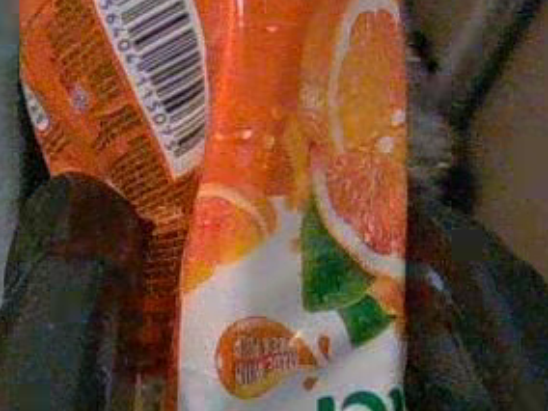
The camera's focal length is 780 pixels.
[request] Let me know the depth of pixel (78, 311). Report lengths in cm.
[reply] 7
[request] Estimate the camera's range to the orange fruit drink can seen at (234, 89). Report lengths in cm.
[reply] 8
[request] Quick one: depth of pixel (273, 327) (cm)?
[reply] 8
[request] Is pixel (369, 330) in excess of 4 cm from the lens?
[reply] yes
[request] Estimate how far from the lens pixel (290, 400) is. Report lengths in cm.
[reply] 8
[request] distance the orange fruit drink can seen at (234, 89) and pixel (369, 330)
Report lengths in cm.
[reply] 3
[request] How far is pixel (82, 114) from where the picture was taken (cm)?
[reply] 9
